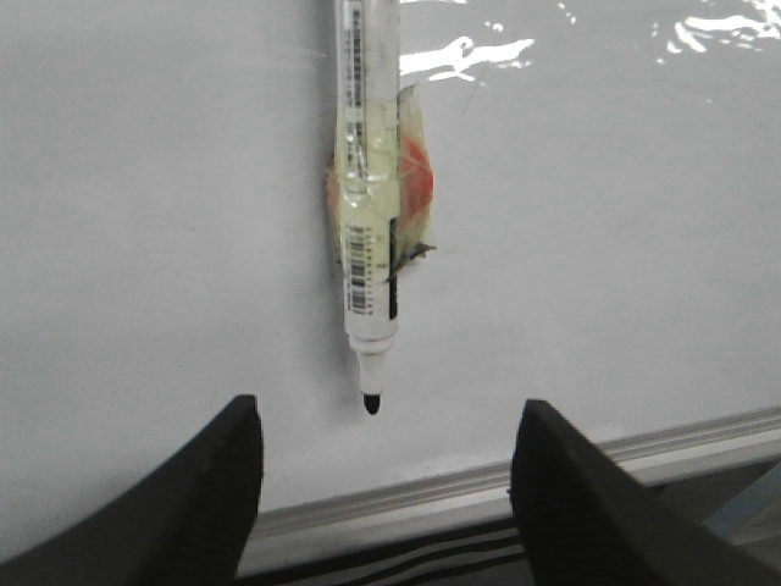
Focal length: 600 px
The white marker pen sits 14.8cm from the camera.
